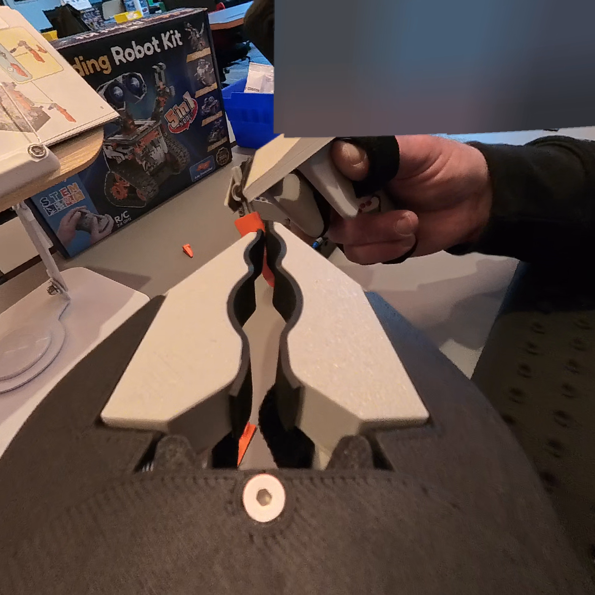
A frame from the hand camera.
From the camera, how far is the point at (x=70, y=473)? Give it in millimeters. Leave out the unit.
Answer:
56
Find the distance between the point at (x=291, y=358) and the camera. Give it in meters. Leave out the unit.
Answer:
0.078
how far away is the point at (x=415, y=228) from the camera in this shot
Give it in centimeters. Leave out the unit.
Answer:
21.8
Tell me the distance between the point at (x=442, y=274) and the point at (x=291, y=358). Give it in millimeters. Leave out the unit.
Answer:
310
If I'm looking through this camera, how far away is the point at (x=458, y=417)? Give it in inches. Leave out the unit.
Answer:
2.7
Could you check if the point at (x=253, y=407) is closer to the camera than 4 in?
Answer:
no
